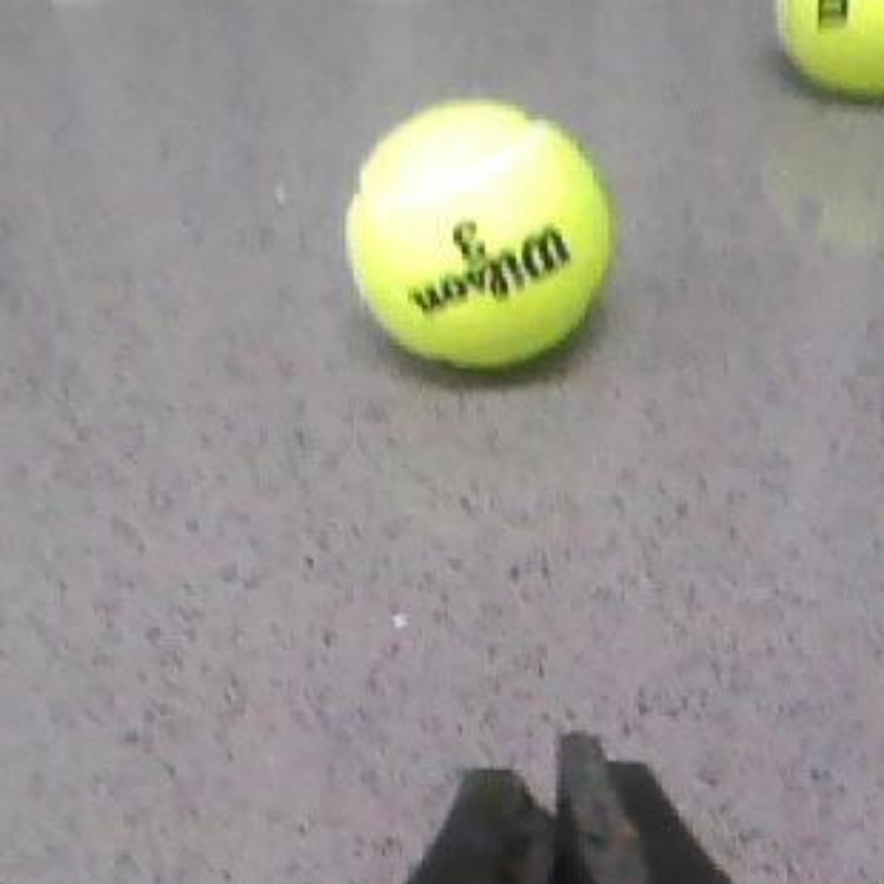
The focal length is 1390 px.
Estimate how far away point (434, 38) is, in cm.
55.4
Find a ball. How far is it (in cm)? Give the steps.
Location: (480, 212)
Opposite edges: (477, 101), (477, 366)
Span in pixels = 366 − 101 = 265 px
Actual span ≈ 6.5 cm
Distance from the camera = focal length × actual span / span in pixels = 1390 × 6.5 / 265 = 34.1 cm
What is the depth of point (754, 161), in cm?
46.6
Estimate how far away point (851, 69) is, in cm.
47.4
